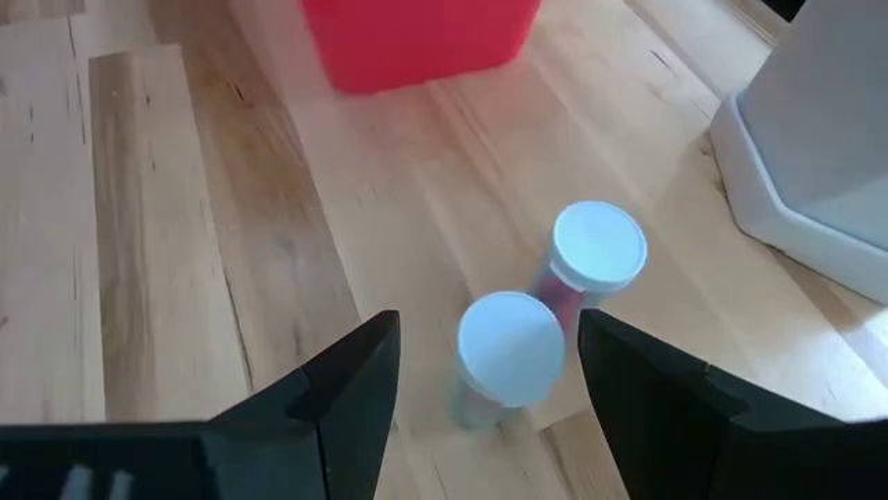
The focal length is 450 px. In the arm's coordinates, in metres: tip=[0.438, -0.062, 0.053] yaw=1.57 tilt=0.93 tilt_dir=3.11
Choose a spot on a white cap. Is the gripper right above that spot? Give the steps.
White cap: at (509, 338)
Spot straight below the gripper: (497, 328)
Gap right in the picture: about 0.002 m
Gap up in the picture: about -0.003 m
Picture right, in the arm's axes = (cos(yaw), sin(yaw)) = (cos(1.57), sin(1.57)) = (0.001, 1.000)
Picture up, in the arm's axes = (-sin(yaw), cos(yaw)) = (-1.000, 0.001)
Move = gap right * picture right + gap up * picture up = 0.002 * (0.001, 1.000) + (-0.003) * (-1.000, 0.001) = (0.003, 0.002) m
New position = tip + move = (0.438, -0.062) + (0.003, 0.002) = (0.441, -0.060) m
Length of the move = sqrt(0.003^2 + 0.002^2) = 0.004 m
Lined up (within 0.02 m)? 0.004 < 0.02, so yes
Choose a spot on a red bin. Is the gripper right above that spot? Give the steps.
Red bin: at (393, 42)
Spot straight below the gripper: (497, 328)
Gap right in the picture: about -0.039 m
Gap up in the picture: about 0.149 m
Picture right, in the arm's axes = (cos(yaw), sin(yaw)) = (cos(1.57), sin(1.57)) = (0.001, 1.000)
Picture up, in the arm's axes = (-sin(yaw), cos(yaw)) = (-1.000, 0.001)
Move = gap right * picture right + gap up * picture up = -0.039 * (0.001, 1.000) + 0.149 * (-1.000, 0.001) = (-0.149, -0.039) m
New position = tip + move = (0.438, -0.062) + (-0.149, -0.039) = (0.289, -0.101) m
Length of the move = sqrt((-0.149)^2 + (-0.039)^2) = 0.154 m
Lined up (within 0.02 m)? 0.154 >= 0.02, so no
